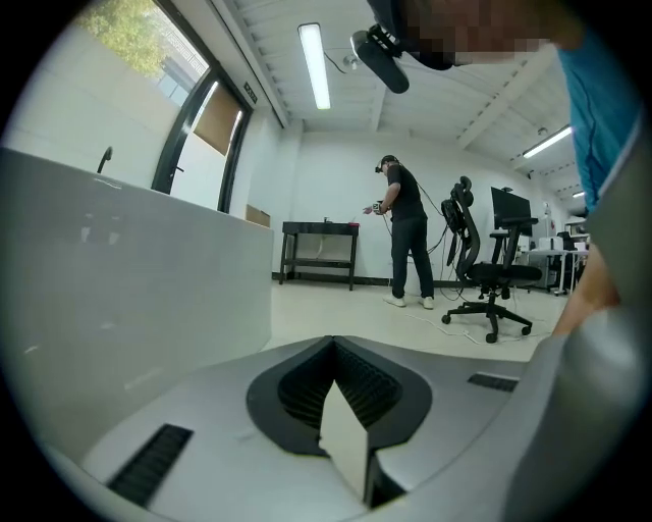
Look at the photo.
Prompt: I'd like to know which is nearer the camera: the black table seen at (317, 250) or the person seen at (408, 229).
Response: That would be the person.

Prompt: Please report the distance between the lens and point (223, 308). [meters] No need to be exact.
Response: It's roughly 0.41 m from the lens.

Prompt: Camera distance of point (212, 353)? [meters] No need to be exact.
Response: Close to 0.34 m.

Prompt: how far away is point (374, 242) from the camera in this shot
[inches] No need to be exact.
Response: Close to 90 in.

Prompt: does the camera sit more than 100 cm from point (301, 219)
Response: yes

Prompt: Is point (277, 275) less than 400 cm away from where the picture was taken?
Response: yes

